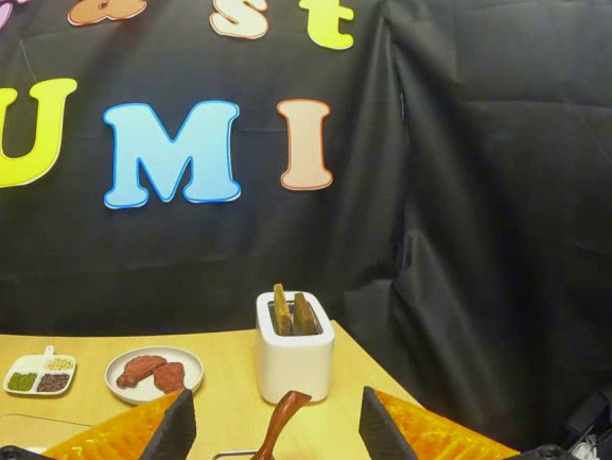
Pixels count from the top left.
Estimate how far from the lens the surface at x=141, y=53 is.
29.1 inches
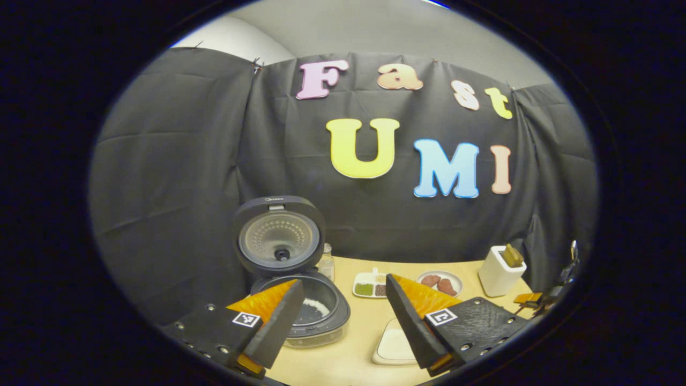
Estimate how far from the lens the surface at x=312, y=126 is.
31.9 inches
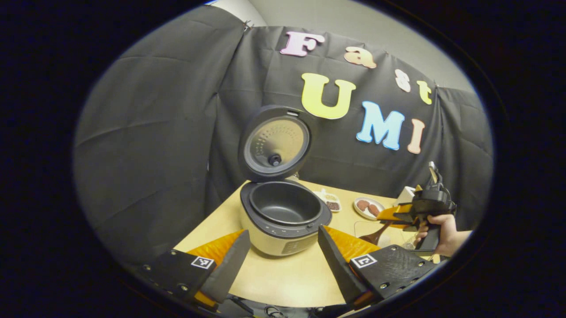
Estimate how far from the lens the round cream rice cooker at x=283, y=217 is.
18.0 inches
